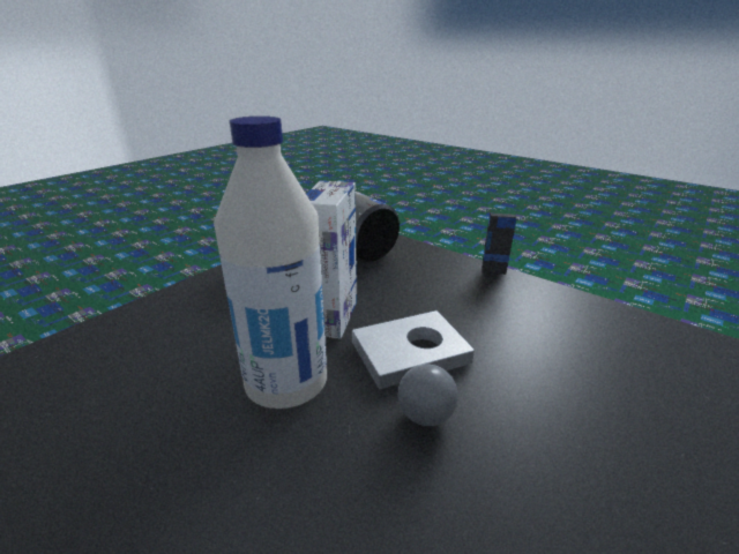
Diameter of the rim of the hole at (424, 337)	3 centimeters
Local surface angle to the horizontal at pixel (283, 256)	90 degrees
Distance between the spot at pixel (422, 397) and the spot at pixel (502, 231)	26 centimeters
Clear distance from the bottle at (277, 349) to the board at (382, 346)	3 centimeters
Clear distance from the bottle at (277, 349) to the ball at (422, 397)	6 centimeters
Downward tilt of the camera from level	29 degrees
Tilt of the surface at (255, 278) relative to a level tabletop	90 degrees
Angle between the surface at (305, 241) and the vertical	0 degrees
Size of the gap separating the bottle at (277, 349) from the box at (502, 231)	24 centimeters
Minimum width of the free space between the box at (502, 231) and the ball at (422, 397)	22 centimeters
